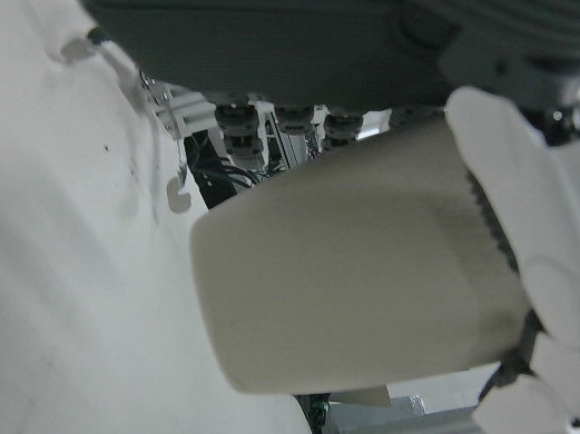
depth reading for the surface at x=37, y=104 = 332 mm
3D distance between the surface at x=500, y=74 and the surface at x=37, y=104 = 326 mm
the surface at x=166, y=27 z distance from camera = 78 mm
